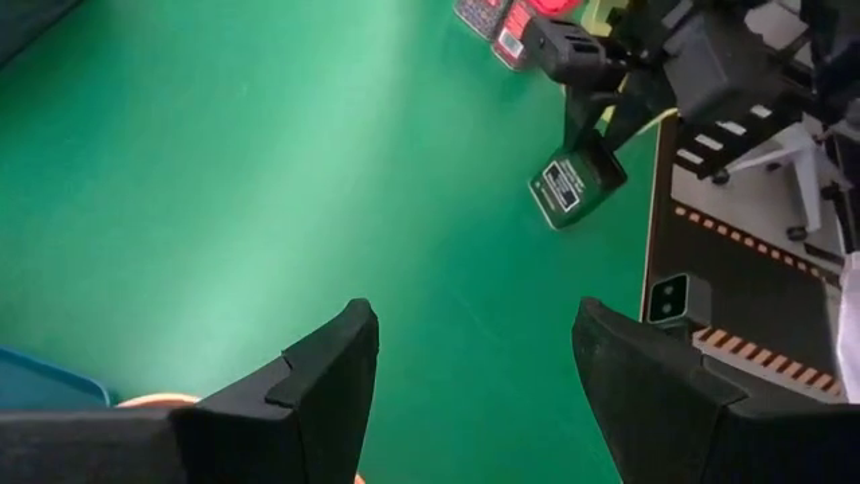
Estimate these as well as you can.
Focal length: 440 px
1. Does the TCP fall short of the blue tray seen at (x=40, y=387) after 0.26 m along its heading?
Options: No | Yes
No
2. What lateral offset do the fingertips have to make up to be aligned with the blue tray?
Options: left by 0.254 m | right by 0.254 m
left by 0.254 m
3. Quick one: in the hand's frame, is the blue tray up or down from the tool line, and how far?
Options: down by 0.118 m | up by 0.118 m
down by 0.118 m
